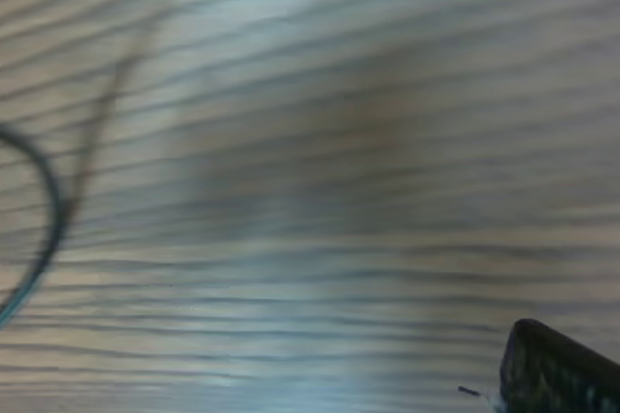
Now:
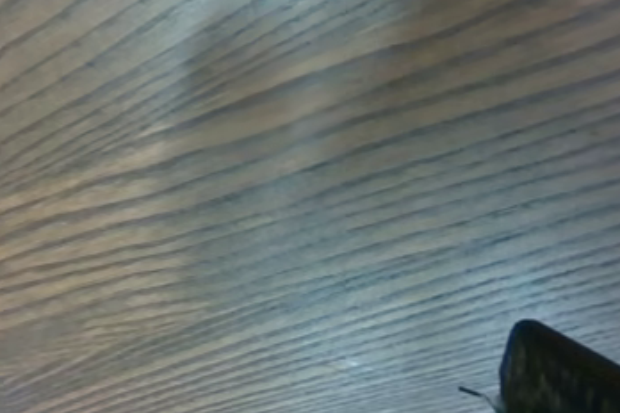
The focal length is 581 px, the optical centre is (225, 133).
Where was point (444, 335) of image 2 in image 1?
out of view
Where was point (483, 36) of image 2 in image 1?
out of view
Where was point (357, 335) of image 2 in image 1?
out of view
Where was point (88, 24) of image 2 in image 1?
[547, 83]
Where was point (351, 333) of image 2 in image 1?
out of view
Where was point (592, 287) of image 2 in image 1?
out of view
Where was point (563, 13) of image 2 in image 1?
out of view
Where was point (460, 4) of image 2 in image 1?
out of view
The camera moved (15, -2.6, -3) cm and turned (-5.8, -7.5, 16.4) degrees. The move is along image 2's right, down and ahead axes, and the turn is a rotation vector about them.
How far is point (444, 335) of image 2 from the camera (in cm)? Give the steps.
Match in image 1: out of view, so can't triangulate
Depth ≈ 19.1 cm
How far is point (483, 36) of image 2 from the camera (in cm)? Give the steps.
Match in image 1: out of view, so can't triangulate
Depth ≈ 15.7 cm
